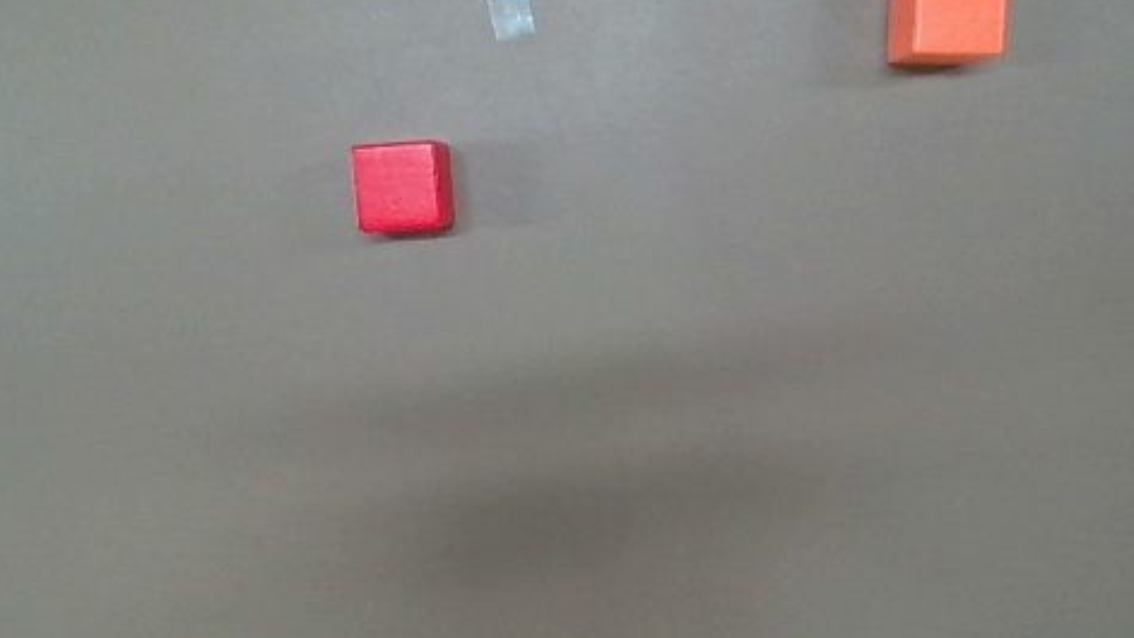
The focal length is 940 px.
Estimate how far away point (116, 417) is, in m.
0.597
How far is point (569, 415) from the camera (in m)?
0.595
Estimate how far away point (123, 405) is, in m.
0.596
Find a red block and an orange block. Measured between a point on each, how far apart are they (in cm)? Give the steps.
Red block: pixel (403, 186), depth ≈ 52.5 cm
Orange block: pixel (945, 1), depth ≈ 50.4 cm
Difference in the image plane ≈ 31.3 cm
Depth difference = 52.5 − 50.4 = 2.1 cm
Distance = √(difference in the image plane² + depth difference²) = √(31.3² + 2.1²) = 31.4 cm
